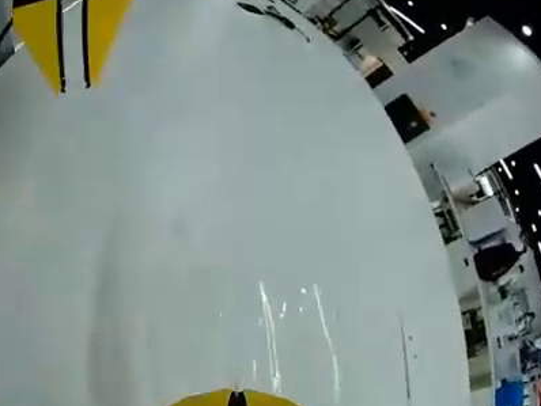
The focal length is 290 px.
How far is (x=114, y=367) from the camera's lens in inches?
5.02

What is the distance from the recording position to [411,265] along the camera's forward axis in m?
0.56

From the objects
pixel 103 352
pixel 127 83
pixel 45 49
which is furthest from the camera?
pixel 127 83

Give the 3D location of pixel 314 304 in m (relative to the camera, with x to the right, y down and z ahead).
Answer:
(0.047, 0.102, 0.278)

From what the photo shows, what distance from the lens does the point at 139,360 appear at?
5.52 inches

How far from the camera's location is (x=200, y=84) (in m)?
0.33

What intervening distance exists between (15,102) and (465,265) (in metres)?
2.48

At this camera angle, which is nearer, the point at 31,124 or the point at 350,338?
the point at 31,124

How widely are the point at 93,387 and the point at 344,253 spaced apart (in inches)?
12.75

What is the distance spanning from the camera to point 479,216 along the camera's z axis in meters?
1.90

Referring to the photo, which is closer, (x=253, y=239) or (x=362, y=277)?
(x=253, y=239)

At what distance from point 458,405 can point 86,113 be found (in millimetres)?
1013

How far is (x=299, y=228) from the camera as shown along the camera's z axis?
1.050ft

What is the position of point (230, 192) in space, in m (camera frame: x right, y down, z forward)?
(-0.037, -0.010, 0.269)

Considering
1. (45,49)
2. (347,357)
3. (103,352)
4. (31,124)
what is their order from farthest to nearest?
(347,357), (31,124), (103,352), (45,49)

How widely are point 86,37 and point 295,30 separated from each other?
1.03 m

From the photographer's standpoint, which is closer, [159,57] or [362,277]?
[159,57]

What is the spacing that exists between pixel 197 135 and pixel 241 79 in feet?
0.59

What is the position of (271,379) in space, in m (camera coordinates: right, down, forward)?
(0.004, 0.140, 0.199)

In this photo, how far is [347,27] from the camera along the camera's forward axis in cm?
510.4

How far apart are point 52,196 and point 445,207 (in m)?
2.94

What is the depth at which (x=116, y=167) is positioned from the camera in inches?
7.66

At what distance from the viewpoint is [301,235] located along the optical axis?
315 millimetres
